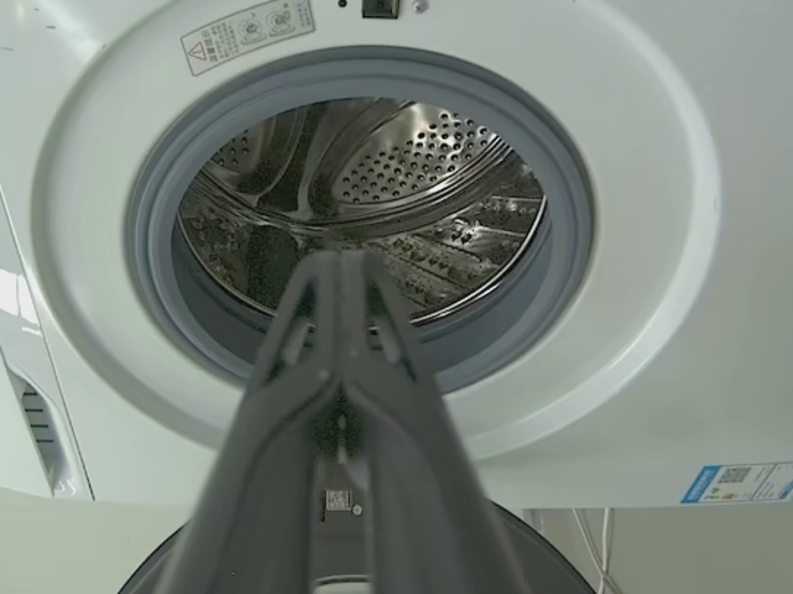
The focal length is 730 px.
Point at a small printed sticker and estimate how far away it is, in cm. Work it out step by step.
Pixel: (268, 24)
Edges: (185, 55), (310, 8)
Size in pixels = √((310 − 185)² + (55 − 8)²) = 134 px
Physical size ≈ 8.0 cm
Distance = focal length × physical size ÷ size in pixels = 730 × 8.0 ÷ 134 = 43.6 cm
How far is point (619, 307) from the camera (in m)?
0.576
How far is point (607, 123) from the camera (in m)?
0.472
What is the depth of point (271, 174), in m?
0.952
